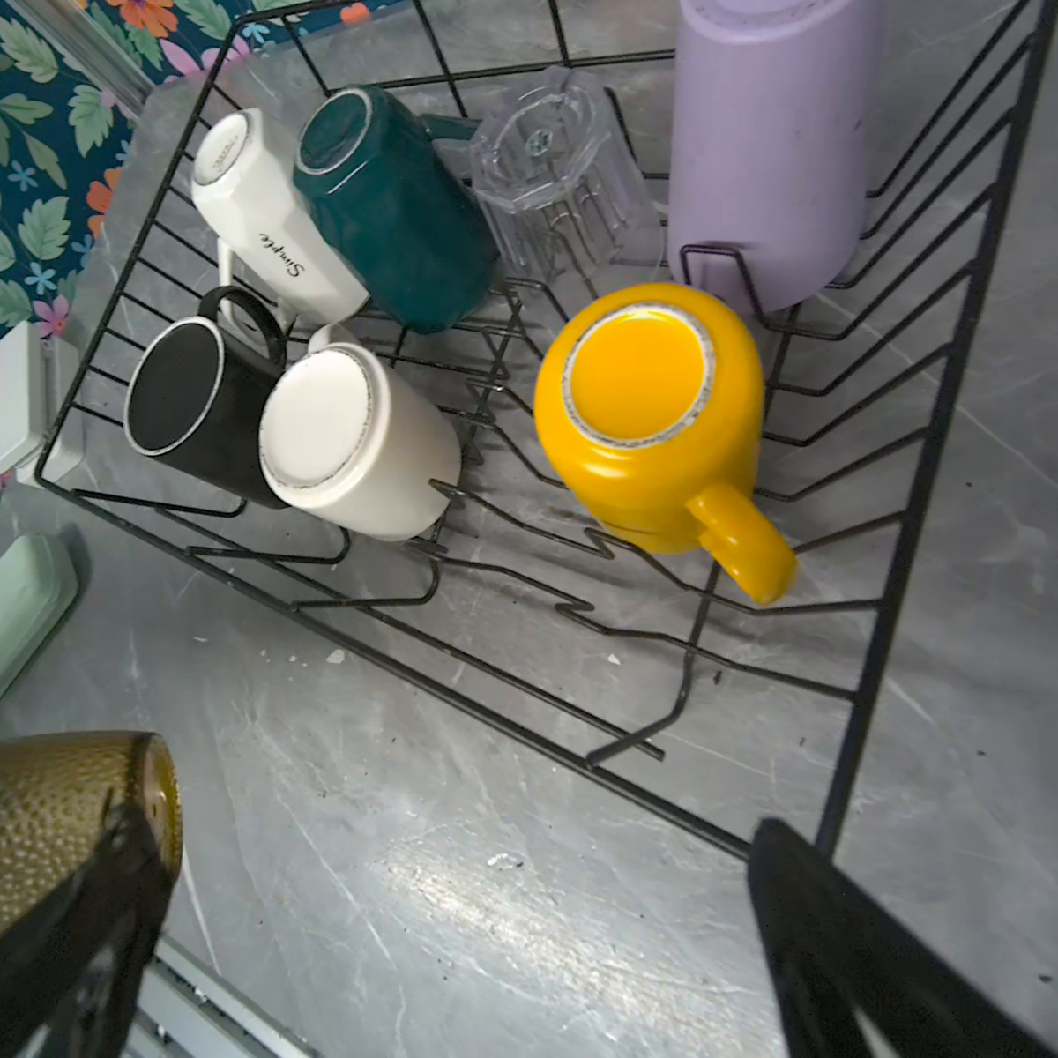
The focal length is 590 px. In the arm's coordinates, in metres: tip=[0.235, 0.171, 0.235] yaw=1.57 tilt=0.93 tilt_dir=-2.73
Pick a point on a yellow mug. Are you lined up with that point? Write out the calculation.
Yellow mug: at (649, 391)
Spot straight below the gripper: (670, 778)
Error right in the image ≈ 0.029 m (as if seen from straight overhead; perspective puts the point's pixel left of the landing spot)
Error up in the image ≈ 0.119 m
Image right, in the arm's axes = (cos(yaw), sin(yaw)) = (cos(1.57), sin(1.57)) = (0.001, 1.000)
Image up, in the arm's axes = (-sin(yaw), cos(yaw)) = (-1.000, 0.001)
Move = error right × image right + error up × image up = 0.029 × (0.001, 1.000) + 0.119 × (-1.000, 0.001) = (-0.119, 0.029) m
Goal = tip + move = (0.235, 0.171) + (-0.119, 0.029) = (0.116, 0.200) m
Distance to move = √((-0.119)² + 0.029²) = 0.122 m
Lined up (within 0.02 m)? 0.122 ≥ 0.02, so no
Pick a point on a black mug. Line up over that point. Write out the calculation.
Black mug: at (202, 383)
Spot straight below the gripper: (670, 778)
Error right in the image ≈ -0.196 m
Error up in the image ≈ 0.187 m
Image right, in the arm's axes = (cos(yaw), sin(yaw)) = (cos(1.57), sin(1.57)) = (0.001, 1.000)
Image up, in the arm's axes = (-sin(yaw), cos(yaw)) = (-1.000, 0.001)
Move = error right × image right + error up × image up = -0.196 × (0.001, 1.000) + 0.187 × (-1.000, 0.001) = (-0.187, -0.196) m
Goal = tip + move = (0.235, 0.171) + (-0.187, -0.196) = (0.048, -0.025) m
Distance to move = √((-0.187)² + (-0.196)²) = 0.271 m
Lined up before moving (within 0.02 m)? 0.271 ≥ 0.02, so no
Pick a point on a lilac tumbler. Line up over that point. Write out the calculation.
Lilac tumbler: at (772, 60)
Spot straight below the gripper: (670, 778)
Error right in the image ≈ 0.081 m
Error up in the image ≈ 0.204 m
Image right, in the arm's axes = (cos(yaw), sin(yaw)) = (cos(1.57), sin(1.57)) = (0.001, 1.000)
Image up, in the arm's axes = (-sin(yaw), cos(yaw)) = (-1.000, 0.001)
Move = error right × image right + error up × image up = 0.081 × (0.001, 1.000) + 0.204 × (-1.000, 0.001) = (-0.204, 0.081) m
Goal = tip + move = (0.235, 0.171) + (-0.204, 0.081) = (0.031, 0.252) m
Distance to move = √((-0.204)² + 0.081²) = 0.219 m
Lined up before moving (within 0.02 m)? 0.219 ≥ 0.02, so no
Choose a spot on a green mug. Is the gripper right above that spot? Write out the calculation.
Green mug: at (396, 211)
Spot straight below the gripper: (670, 778)
Error right in the image ≈ -0.080 m
Error up in the image ≈ 0.252 m
Image right, in the arm's axes = (cos(yaw), sin(yaw)) = (cos(1.57), sin(1.57)) = (0.001, 1.000)
Image up, in the arm's axes = (-sin(yaw), cos(yaw)) = (-1.000, 0.001)
Move = error right × image right + error up × image up = -0.080 × (0.001, 1.000) + 0.252 × (-1.000, 0.001) = (-0.252, -0.080) m
Goal = tip + move = (0.235, 0.171) + (-0.252, -0.080) = (-0.017, 0.091) m
Distance to move = √((-0.252)² + (-0.080)²) = 0.264 m
Lined up (within 0.02 m)? 0.264 ≥ 0.02, so no
